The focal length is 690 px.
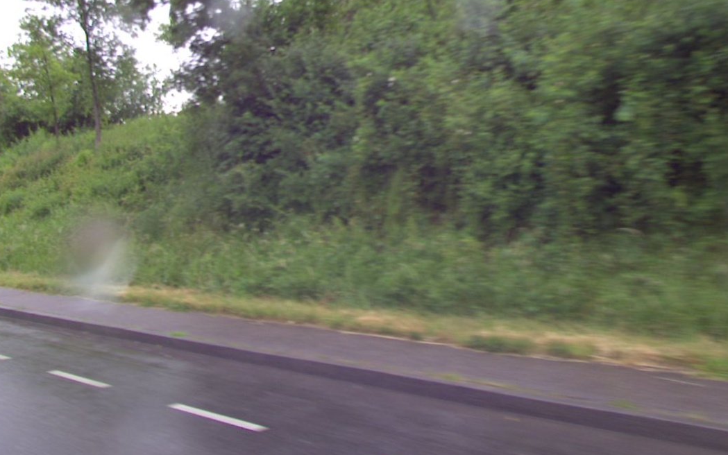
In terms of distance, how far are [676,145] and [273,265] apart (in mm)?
5894

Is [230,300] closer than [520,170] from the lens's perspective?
No

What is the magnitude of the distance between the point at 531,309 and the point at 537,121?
302cm

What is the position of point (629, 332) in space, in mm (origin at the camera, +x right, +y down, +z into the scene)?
(2768, 1074, 7658)

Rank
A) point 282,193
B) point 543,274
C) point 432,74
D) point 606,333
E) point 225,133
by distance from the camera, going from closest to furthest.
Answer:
point 606,333 < point 543,274 < point 432,74 < point 282,193 < point 225,133

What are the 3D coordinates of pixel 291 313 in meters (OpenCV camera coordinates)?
(-0.95, 1.08, 9.01)

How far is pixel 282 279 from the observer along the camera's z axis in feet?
35.6

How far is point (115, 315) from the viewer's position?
383 inches

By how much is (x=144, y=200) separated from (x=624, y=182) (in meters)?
12.3

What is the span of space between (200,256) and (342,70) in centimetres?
468

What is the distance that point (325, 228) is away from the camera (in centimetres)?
1212

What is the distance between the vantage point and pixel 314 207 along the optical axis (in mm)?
12740

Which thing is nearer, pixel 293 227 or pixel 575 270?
pixel 575 270

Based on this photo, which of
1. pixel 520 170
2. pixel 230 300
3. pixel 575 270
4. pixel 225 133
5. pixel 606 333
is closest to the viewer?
pixel 606 333

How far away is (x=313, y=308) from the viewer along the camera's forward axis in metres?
9.71

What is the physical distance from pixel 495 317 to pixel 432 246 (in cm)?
183

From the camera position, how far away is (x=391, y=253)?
10875 mm

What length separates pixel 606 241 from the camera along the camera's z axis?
9.25 m

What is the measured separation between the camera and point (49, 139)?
114 ft

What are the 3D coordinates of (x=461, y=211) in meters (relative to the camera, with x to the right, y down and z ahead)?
(1.54, -0.25, 11.30)

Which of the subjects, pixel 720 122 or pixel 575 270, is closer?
pixel 575 270

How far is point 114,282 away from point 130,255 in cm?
81

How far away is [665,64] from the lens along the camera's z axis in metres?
9.23
